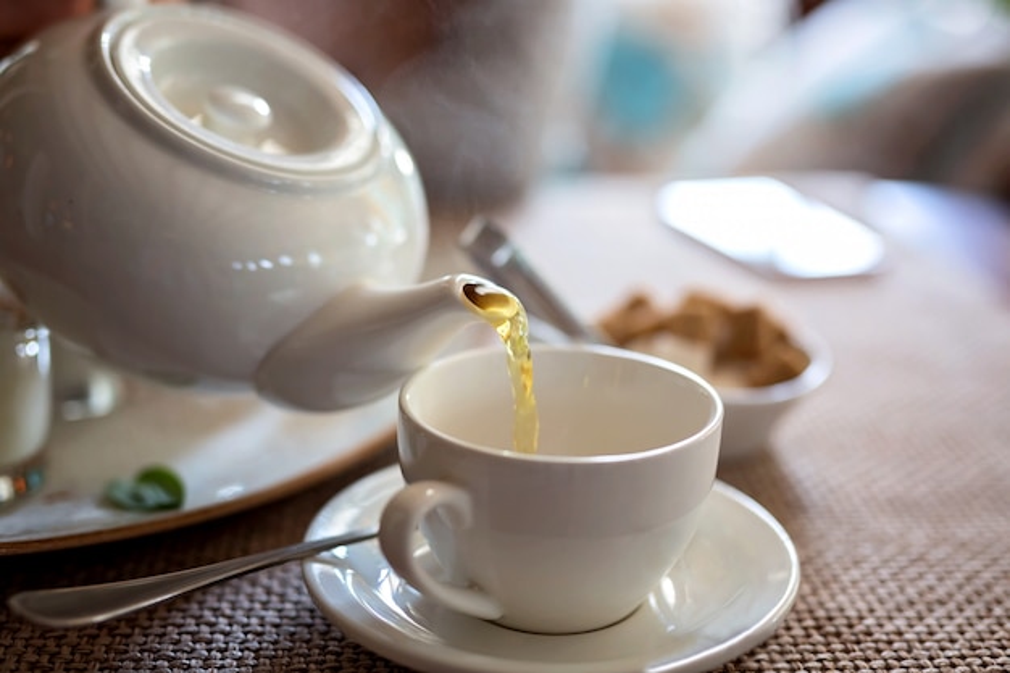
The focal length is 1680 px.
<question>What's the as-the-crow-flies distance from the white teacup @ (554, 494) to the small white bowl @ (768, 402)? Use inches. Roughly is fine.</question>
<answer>about 7 in</answer>
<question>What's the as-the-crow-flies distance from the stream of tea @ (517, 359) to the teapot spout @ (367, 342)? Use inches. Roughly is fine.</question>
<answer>about 2 in</answer>
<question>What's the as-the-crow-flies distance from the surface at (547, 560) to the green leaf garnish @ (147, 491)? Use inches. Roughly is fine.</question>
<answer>about 7 in</answer>
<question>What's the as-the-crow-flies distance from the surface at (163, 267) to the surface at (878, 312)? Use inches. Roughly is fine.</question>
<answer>about 18 in</answer>
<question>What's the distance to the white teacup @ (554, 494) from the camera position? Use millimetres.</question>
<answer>about 470 mm</answer>
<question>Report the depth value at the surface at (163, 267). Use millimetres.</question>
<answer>about 546 mm</answer>
